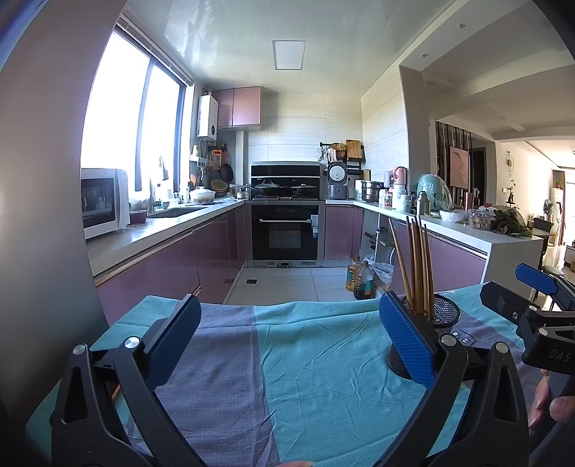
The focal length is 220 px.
Q: how far away is the surface at (x=162, y=303) from the surface at (x=331, y=100)
(1) 309 cm (2) 455 cm
A: 1
Q: how far away is the surface at (x=331, y=100) from the camera in this shot
(1) 392 cm (2) 175 cm (3) 262 cm
A: 3
Q: How far is the surface at (x=392, y=164) from me, looking through this camera?
(1) 125 cm (2) 198 cm
A: 2
Q: Checking: how far is the surface at (x=345, y=60) from my camera right now?
(1) 69 cm (2) 107 cm (3) 165 cm (4) 45 cm
A: 3
Q: the camera and the surface at (x=162, y=303) less than 28 cm apart?
(1) No (2) Yes
A: 1
Q: How far into the scene is the surface at (x=461, y=325), counting from the camera?
(1) 30 cm (2) 15 cm
A: 1
Q: Is the surface at (x=254, y=361) further away from the camera than the surface at (x=219, y=186)?
(1) Yes (2) No
A: 2
